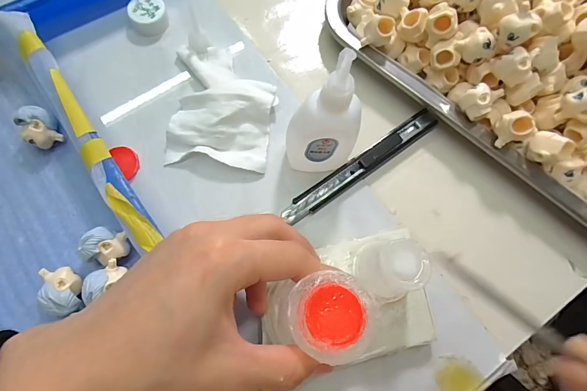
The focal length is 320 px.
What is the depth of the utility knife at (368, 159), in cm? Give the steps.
Edge pixels: (285, 219), (434, 115)
Real span parallel to the image plane ≈ 12.9 cm
Span in the image = √((434 - 285)² + (219 - 115)²) = 182 px
Distance = focal length · real span / span in the image = 320 · 12.9 / 182 = 22.7 cm
